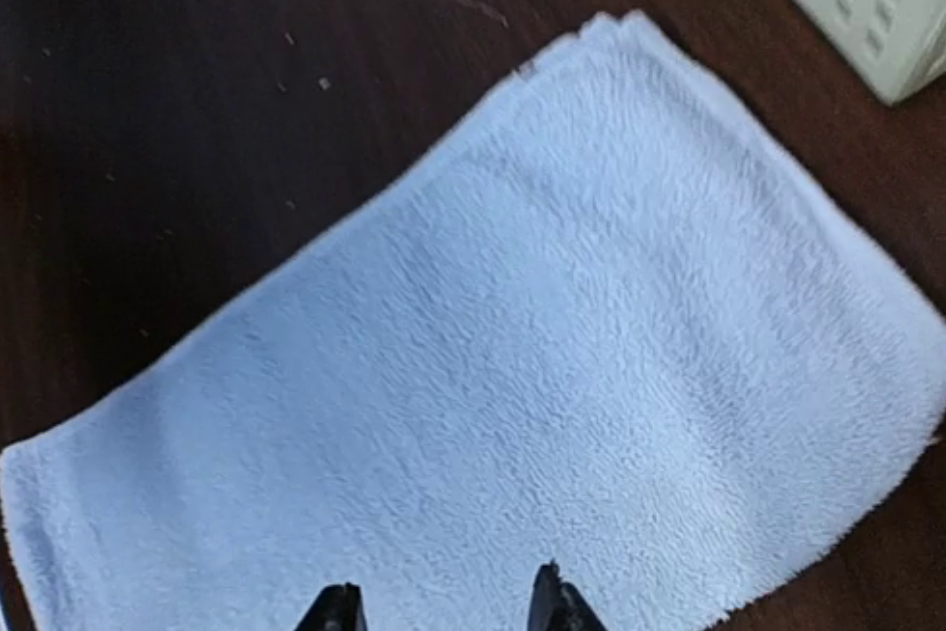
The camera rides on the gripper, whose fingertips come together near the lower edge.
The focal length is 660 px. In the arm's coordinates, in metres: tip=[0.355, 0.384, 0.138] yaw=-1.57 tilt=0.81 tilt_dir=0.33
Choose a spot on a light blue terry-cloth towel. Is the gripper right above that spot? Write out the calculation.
Light blue terry-cloth towel: pixel (607, 346)
Spot straight below the gripper: (548, 555)
Error right in the picture ≈ 0.019 m
Error up in the picture ≈ 0.059 m
Picture right, in the arm's axes = (cos(yaw), sin(yaw)) = (cos(-1.57), sin(-1.57)) = (0.001, -1.000)
Picture up, in the arm's axes = (-sin(yaw), cos(yaw)) = (1.000, 0.001)
Move = error right × picture right + error up × picture up = 0.019 × (0.001, -1.000) + 0.059 × (1.000, 0.001) = (0.059, -0.019) m
New position = tip + move = (0.355, 0.384) + (0.059, -0.019) = (0.414, 0.365) m
Length of the move = √(0.059² + (-0.019)²) = 0.062 m
Lined up (within 0.02 m)? 0.062 ≥ 0.02, so no
